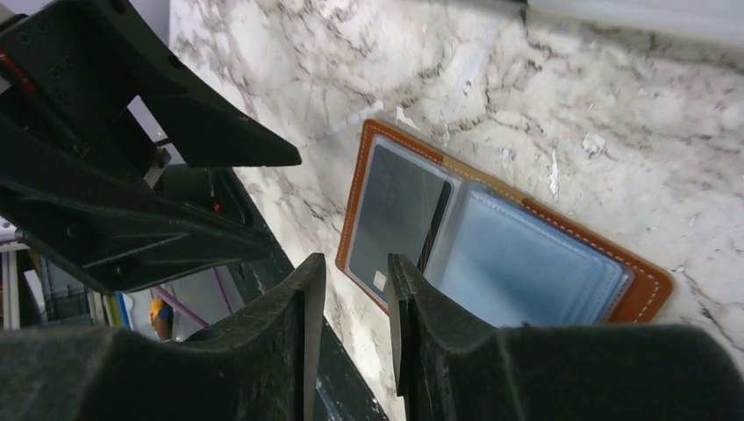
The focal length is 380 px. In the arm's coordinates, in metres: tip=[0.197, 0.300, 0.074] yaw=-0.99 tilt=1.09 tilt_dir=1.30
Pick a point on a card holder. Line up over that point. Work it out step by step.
Card holder: at (510, 258)
Where the gripper would land: (445, 240)
Gap right in the picture ≈ 0.034 m
Gap up in the picture ≈ -0.002 m
Picture right, in the arm's axes = (cos(yaw), sin(yaw)) = (cos(-0.99), sin(-0.99)) = (0.549, -0.836)
Picture up, in the arm's axes = (-sin(yaw), cos(yaw)) = (0.836, 0.549)
Move = gap right · picture right + gap up · picture up = 0.034 · (0.549, -0.836) + (-0.002) · (0.836, 0.549) = (0.017, -0.030) m
Target = tip + move = (0.197, 0.300) + (0.017, -0.030) = (0.214, 0.270) m
Distance to move = √(0.017² + (-0.030)²) = 0.034 m
Lined up before moving (within 0.02 m)? 0.034 ≥ 0.02, so no
